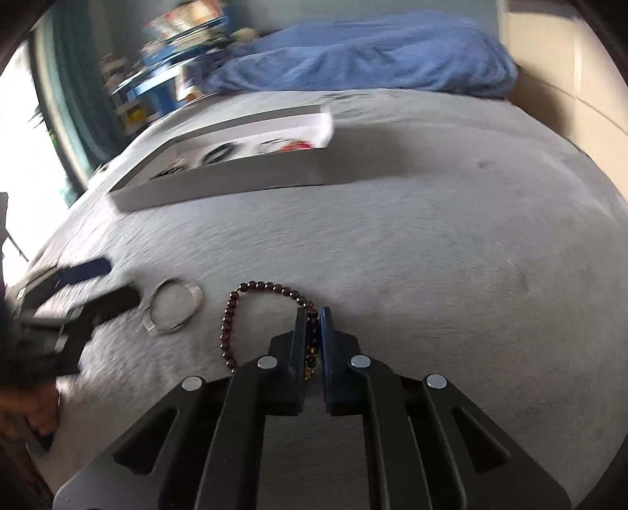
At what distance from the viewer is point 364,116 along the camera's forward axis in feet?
1.213

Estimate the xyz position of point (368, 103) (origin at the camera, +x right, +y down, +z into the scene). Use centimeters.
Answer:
(12.6, -34.0, 44.4)

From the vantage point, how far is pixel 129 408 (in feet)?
0.309

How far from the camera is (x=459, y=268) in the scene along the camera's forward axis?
0.443 feet

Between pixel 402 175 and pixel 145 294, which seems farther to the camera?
pixel 402 175

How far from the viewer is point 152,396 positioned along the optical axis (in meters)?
0.101

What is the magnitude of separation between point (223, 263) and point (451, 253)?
0.160 meters

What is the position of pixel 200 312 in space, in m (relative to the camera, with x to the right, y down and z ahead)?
(-0.070, 0.035, 0.140)

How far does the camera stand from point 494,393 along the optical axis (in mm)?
79

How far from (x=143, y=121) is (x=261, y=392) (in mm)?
2456

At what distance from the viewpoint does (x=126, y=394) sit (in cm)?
10.0

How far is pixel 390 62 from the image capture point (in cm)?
61.5

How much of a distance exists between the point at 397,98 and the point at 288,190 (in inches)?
18.93

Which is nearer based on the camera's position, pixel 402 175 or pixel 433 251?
pixel 433 251

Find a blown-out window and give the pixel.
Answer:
[28,130]

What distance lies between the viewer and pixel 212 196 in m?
0.235

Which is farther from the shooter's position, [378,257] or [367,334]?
[378,257]

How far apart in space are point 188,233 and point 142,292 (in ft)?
0.225
